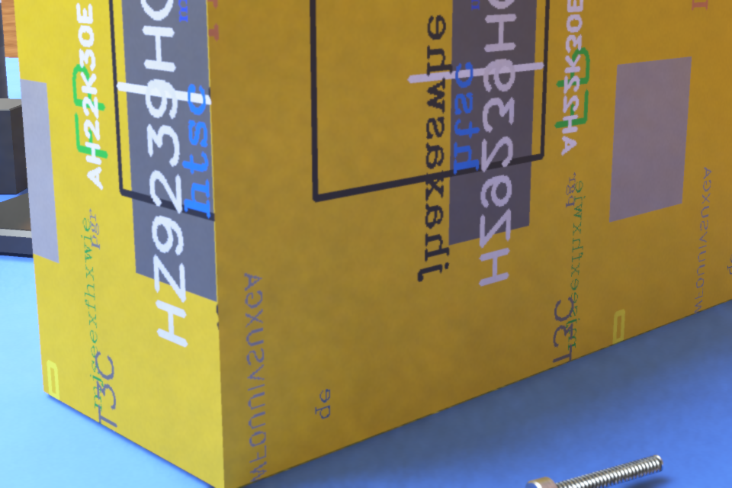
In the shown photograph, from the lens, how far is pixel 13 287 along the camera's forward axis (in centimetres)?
30.6

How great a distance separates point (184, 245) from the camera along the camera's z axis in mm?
184

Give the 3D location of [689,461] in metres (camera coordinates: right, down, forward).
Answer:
(0.056, 0.038, 0.200)

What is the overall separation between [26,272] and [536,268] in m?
0.15

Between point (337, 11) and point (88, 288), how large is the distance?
69 millimetres

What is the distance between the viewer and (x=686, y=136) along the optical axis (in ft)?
0.86

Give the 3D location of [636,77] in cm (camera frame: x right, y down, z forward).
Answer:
(5.8, -3.6, 24.5)

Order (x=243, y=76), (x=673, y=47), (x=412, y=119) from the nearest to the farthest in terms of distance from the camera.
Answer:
(x=243, y=76)
(x=412, y=119)
(x=673, y=47)

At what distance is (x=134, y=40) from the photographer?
184 millimetres

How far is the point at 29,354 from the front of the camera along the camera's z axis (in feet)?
0.83

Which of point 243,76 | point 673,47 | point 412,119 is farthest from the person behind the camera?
point 673,47

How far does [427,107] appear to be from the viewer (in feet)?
0.67

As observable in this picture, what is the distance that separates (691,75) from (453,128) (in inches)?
3.12

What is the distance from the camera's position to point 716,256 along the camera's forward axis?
282 mm

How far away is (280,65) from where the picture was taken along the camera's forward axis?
17.9 cm

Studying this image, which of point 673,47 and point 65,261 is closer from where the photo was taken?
point 65,261

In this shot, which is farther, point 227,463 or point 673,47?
point 673,47

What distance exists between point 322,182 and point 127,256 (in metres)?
0.04

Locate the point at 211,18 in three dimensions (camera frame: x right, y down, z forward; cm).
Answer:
(-2.3, -3.3, 16.9)

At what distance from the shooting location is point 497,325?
0.23m

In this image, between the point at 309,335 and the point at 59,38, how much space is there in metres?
0.07

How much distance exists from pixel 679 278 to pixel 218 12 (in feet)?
0.48
